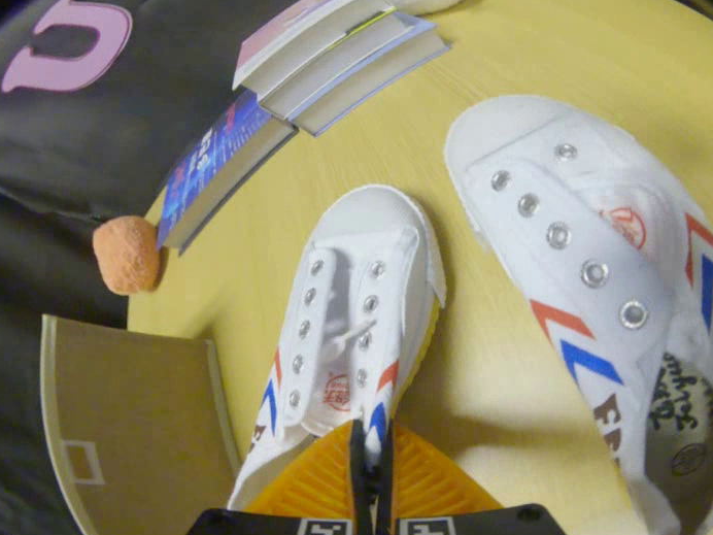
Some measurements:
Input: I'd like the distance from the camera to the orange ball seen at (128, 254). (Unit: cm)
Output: 45 cm
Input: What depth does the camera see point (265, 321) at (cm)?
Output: 29 cm
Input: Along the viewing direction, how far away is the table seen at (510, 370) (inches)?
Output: 6 in
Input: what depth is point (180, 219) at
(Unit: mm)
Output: 400 mm
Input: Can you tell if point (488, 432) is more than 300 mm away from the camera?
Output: No
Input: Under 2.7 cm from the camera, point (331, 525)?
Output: No
